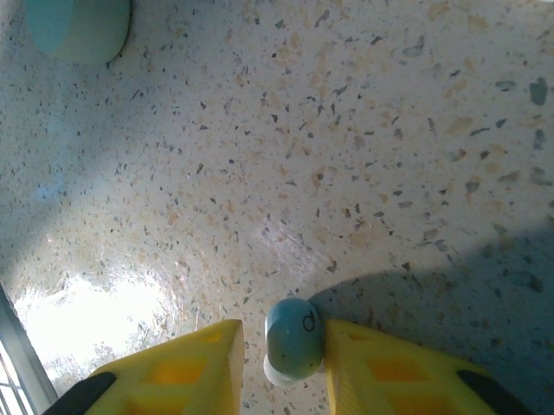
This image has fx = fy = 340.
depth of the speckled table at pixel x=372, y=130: 0.086 meters
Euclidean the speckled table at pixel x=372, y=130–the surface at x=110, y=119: 0.120 meters
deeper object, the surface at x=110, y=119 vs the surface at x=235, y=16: The surface at x=110, y=119
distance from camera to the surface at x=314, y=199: 0.097 meters
